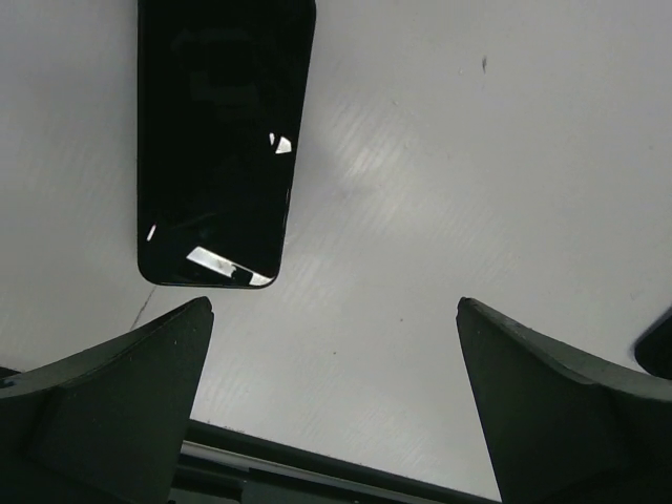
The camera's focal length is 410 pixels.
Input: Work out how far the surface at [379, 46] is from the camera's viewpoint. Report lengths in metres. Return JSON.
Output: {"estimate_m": 0.192}
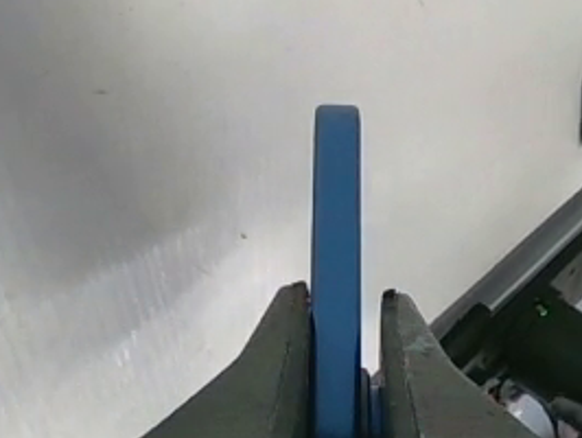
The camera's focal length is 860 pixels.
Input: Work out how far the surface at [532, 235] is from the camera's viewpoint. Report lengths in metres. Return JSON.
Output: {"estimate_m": 0.508}
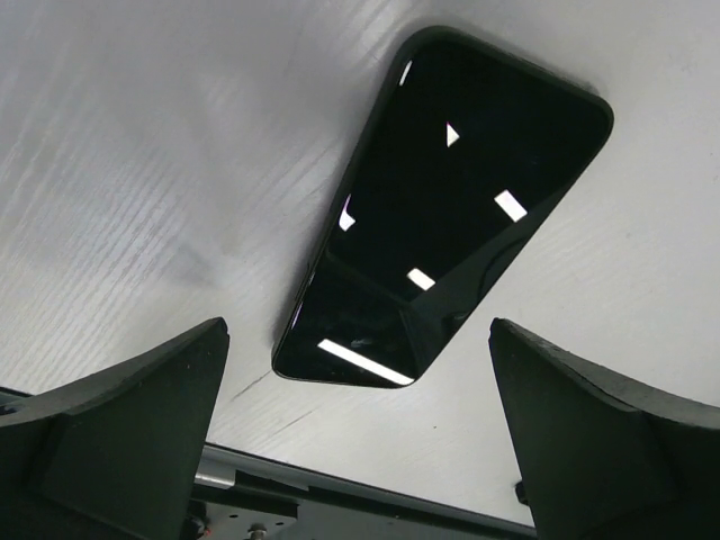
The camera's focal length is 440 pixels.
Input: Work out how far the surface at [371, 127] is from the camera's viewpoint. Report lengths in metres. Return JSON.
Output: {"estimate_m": 0.121}
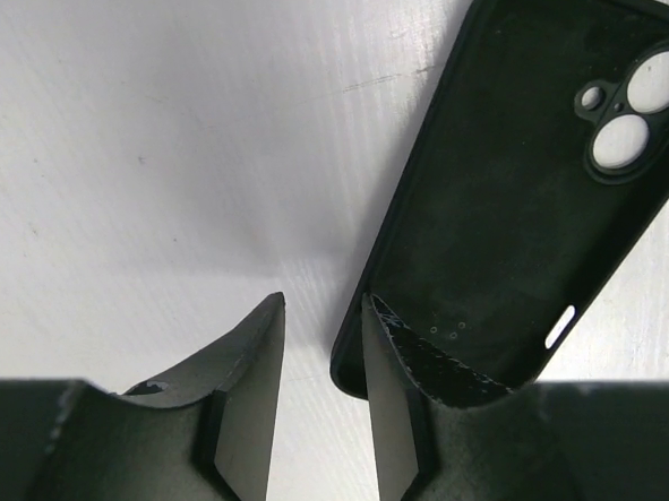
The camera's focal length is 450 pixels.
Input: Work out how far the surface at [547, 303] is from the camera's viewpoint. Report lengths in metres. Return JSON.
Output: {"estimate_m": 0.163}
